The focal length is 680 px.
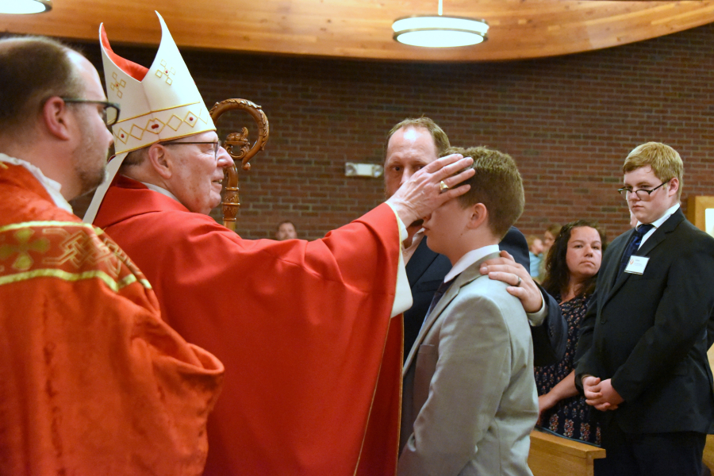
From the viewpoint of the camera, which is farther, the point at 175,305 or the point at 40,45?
the point at 175,305

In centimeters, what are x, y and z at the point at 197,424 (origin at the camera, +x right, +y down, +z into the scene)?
(-27, 32, 116)

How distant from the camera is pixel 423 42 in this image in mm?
5590

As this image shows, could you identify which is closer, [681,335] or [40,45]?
[40,45]

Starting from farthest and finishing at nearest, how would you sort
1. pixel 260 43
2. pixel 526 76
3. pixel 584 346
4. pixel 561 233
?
1. pixel 526 76
2. pixel 260 43
3. pixel 561 233
4. pixel 584 346

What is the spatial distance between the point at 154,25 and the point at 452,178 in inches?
220

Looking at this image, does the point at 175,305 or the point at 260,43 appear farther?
the point at 260,43

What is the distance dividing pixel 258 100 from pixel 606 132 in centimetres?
424

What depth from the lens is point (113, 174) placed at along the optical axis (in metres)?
1.82

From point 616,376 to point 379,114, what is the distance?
17.9 ft

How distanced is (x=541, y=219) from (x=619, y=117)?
1.62 meters

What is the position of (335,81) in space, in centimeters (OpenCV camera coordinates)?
(-25, -178, 768)

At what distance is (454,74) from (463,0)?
1.22 m

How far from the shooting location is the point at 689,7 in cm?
753

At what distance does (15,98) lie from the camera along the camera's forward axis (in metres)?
1.20

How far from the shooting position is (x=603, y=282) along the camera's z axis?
3.15 metres

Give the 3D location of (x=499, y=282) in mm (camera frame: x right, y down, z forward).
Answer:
(328, 101, 1555)

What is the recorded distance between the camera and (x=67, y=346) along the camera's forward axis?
1.07 meters

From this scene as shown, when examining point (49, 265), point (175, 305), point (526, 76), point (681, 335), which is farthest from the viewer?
point (526, 76)

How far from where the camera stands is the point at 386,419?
5.34 feet

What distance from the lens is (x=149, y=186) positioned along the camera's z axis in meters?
1.80

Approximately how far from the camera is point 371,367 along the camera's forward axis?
1.55 m

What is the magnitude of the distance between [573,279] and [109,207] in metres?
2.64
